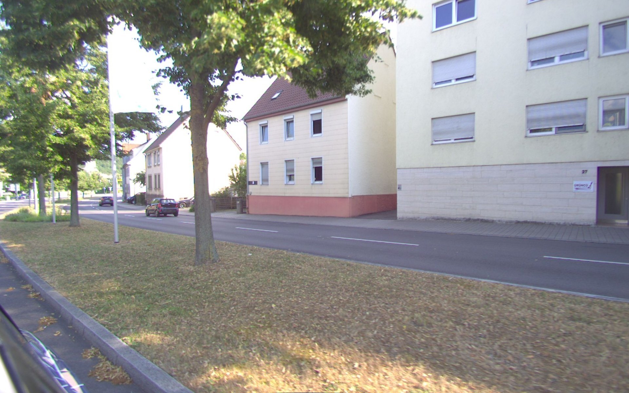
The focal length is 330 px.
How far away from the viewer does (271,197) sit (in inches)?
906

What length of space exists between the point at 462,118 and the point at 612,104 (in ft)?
16.6

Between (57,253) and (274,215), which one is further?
(274,215)

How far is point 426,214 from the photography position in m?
16.1

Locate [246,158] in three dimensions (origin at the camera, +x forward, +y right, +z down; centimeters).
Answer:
(2470, -474, -274)

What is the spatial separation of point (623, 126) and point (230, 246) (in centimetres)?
1405

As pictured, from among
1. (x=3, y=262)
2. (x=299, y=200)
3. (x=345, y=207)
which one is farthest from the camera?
(x=299, y=200)

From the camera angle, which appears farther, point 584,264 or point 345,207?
point 345,207

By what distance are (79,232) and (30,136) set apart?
3830 mm

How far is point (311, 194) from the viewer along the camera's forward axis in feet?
67.8

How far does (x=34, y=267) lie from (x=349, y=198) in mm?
14477

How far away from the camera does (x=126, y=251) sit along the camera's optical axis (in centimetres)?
832

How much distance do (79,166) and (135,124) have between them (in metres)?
4.81

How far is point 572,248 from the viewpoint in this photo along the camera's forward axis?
8537 millimetres

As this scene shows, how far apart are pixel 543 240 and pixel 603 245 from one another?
1.41m

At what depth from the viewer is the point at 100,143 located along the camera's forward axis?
42.7 ft

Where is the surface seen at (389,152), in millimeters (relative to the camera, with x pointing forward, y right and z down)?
(22418, 5448, -2894)

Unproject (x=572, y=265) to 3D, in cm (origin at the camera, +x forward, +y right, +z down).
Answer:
(654, 526, 137)

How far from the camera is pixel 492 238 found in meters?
11.0

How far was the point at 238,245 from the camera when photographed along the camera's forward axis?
9.04 metres

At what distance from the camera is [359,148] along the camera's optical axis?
19627 mm

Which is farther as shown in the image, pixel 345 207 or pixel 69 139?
pixel 345 207

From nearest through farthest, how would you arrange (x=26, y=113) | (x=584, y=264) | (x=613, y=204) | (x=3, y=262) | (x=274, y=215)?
(x=584, y=264) → (x=3, y=262) → (x=26, y=113) → (x=613, y=204) → (x=274, y=215)
